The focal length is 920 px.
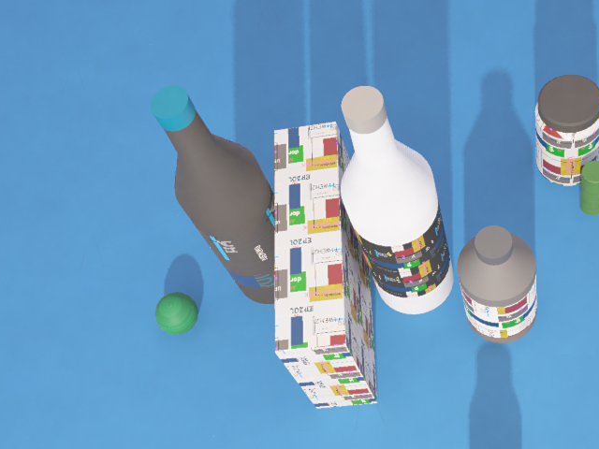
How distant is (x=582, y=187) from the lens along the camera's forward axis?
0.862 meters

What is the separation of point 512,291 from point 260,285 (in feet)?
0.817

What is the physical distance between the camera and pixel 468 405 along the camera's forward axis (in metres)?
0.838

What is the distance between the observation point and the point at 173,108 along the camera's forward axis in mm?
688

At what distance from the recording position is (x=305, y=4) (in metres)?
1.106

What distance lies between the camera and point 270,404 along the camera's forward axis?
2.896ft

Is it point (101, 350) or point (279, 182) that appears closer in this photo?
point (279, 182)

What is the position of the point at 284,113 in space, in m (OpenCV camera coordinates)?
(-0.016, -0.124, 1.038)

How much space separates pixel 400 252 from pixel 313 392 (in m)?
0.156

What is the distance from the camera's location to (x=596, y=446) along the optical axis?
79.5 cm

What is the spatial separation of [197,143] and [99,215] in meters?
0.348

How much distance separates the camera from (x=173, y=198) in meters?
1.020

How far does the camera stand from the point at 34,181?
1076 mm

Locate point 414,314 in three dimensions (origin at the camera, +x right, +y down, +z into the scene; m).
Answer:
(0.111, 0.087, 0.891)

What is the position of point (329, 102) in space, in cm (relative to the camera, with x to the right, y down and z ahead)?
(3.4, -13.6, 103.1)

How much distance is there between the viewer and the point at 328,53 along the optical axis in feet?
3.490

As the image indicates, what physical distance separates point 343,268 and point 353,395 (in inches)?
5.47

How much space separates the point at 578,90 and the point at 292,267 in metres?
0.311

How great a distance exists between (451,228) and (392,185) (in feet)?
0.765
